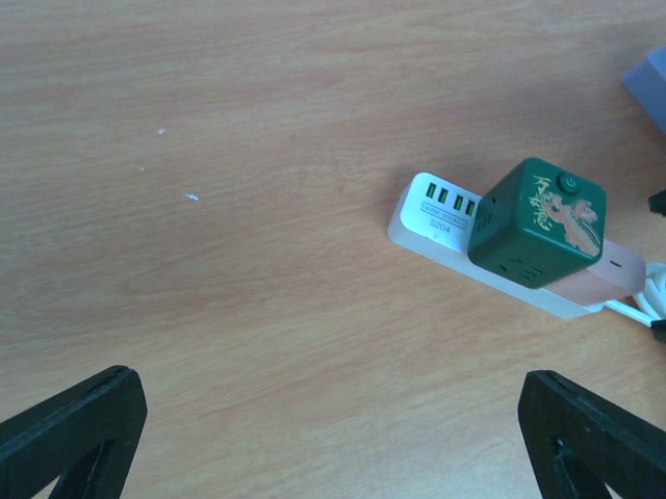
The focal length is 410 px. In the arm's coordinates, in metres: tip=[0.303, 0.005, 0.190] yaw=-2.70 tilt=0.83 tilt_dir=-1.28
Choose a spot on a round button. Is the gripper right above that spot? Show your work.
Round button: at (567, 182)
Going straight down, the gripper lands at: (288, 396)
Gap right in the picture: about 0.152 m
Gap up in the picture: about 0.120 m
Picture right, in the arm's axes = (cos(yaw), sin(yaw)) = (cos(-2.70), sin(-2.70)) = (-0.904, -0.427)
Picture up, in the arm's axes = (-sin(yaw), cos(yaw)) = (0.427, -0.904)
Move = gap right * picture right + gap up * picture up = 0.152 * (-0.904, -0.427) + 0.120 * (0.427, -0.904) = (-0.086, -0.173) m
Target = tip + move = (0.303, 0.005) + (-0.086, -0.173) = (0.217, -0.168) m
Length of the move = sqrt((-0.086)^2 + (-0.173)^2) = 0.193 m
Lined up (within 0.02 m)? 0.193 >= 0.02, so no
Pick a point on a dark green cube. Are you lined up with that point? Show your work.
Dark green cube: at (537, 233)
Going straight down, the gripper lands at: (288, 396)
Gap right in the picture: about 0.126 m
Gap up in the picture: about 0.086 m
Picture right, in the arm's axes = (cos(yaw), sin(yaw)) = (cos(-2.70), sin(-2.70)) = (-0.904, -0.427)
Picture up, in the arm's axes = (-sin(yaw), cos(yaw)) = (0.427, -0.904)
Move = gap right * picture right + gap up * picture up = 0.126 * (-0.904, -0.427) + 0.086 * (0.427, -0.904) = (-0.077, -0.132) m
Target = tip + move = (0.303, 0.005) + (-0.077, -0.132) = (0.226, -0.127) m
Length of the move = sqrt((-0.077)^2 + (-0.132)^2) = 0.153 m
Lined up (within 0.02 m)? 0.153 >= 0.02, so no
